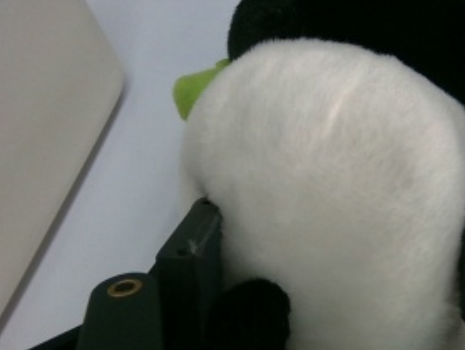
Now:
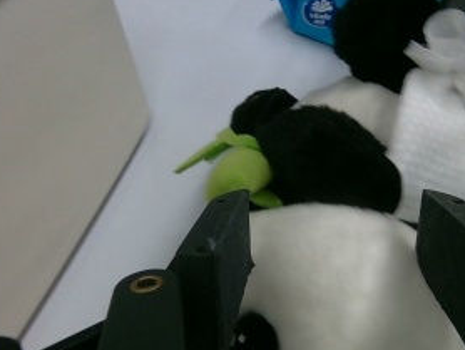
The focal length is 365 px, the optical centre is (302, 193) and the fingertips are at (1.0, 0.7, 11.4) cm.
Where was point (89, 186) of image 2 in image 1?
[57, 159]
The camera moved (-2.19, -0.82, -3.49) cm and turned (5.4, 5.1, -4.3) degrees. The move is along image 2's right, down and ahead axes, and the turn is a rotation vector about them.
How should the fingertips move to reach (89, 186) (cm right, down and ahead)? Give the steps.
Match in image 1: (57, 159)
Lens distortion: small
With the camera's turn undone = (57, 159) rotated by (-5.4, -5.1, 4.3) degrees = (11, 172)
Parallax in x = 11 - 89 = -78 px
Pixels from centre = 11 - 302 = -291 px
Depth = (focal length · move right - pixels from centre · move ahead) / parallax = (365 · (-2.19) - (-291) · (-3.49)) / (-78) = (-799.35 - 1015.59) / (-78) = -1814.94 / (-78) = 23.3 cm
Right of the camera ≈ -13.8 cm
Down from the camera ≈ -0.4 cm
From the fingertips = (right, down, depth) - fingertips = (-13.8, -0.4, 23.3) - (1.0, 0.7, 11.4) = (-14.8, -1.1, 11.9) cm
Between the fingers? no
